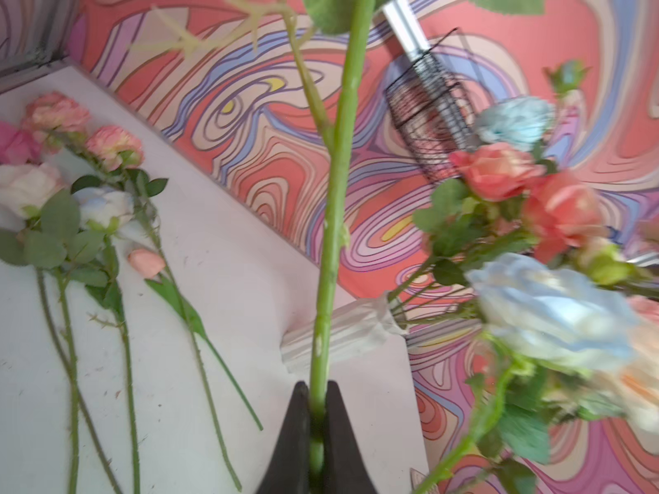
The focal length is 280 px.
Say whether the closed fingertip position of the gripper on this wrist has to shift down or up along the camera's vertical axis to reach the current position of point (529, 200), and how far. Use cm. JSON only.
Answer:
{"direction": "up", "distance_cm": 9.3}

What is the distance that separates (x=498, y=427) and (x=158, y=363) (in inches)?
15.30

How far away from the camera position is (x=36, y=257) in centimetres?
28.7

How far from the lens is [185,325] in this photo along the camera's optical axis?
414 millimetres

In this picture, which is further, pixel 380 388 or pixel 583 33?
pixel 380 388

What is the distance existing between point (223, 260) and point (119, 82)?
374 mm

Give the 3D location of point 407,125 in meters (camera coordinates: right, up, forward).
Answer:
(0.156, 0.231, 0.567)

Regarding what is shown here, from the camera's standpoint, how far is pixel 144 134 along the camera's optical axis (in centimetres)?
50.5

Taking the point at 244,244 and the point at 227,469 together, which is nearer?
the point at 227,469

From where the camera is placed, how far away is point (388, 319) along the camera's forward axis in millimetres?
430

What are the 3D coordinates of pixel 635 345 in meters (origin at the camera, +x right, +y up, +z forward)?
(0.175, -0.053, 0.171)

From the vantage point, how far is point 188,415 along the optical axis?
366mm

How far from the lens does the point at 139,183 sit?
41.0 centimetres

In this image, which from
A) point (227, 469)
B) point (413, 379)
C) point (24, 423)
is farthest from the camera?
point (413, 379)

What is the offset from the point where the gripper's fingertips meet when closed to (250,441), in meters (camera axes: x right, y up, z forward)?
(-0.115, -0.227, 0.323)

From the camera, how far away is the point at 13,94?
0.358 m

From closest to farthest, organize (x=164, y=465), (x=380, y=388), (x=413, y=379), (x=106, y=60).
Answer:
(x=164, y=465) < (x=106, y=60) < (x=380, y=388) < (x=413, y=379)

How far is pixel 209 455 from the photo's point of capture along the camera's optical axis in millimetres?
367

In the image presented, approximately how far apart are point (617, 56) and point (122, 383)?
90.0cm

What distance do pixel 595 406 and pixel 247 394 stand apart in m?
0.418

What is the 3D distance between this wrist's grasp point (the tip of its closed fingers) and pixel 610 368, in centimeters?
16.9

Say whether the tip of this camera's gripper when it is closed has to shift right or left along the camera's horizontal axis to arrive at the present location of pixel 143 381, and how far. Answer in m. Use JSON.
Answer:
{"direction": "left", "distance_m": 0.232}

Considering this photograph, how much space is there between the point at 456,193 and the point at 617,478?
730mm

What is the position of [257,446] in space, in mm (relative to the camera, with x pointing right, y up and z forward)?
(-113, -287, 424)

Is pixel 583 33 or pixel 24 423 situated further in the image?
pixel 583 33

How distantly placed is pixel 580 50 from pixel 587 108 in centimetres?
11.2

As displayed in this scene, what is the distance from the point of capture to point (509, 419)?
0.723ft
